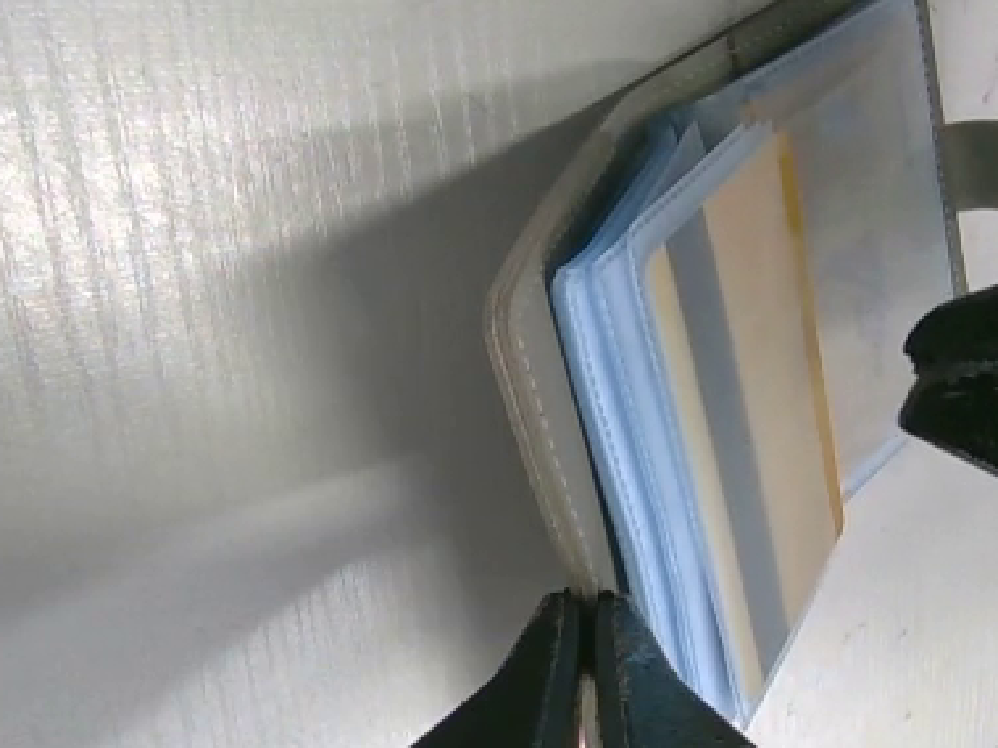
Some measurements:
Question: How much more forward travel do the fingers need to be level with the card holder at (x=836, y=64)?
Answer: Roughly 10.4 cm

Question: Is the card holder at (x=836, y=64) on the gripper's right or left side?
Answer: Right

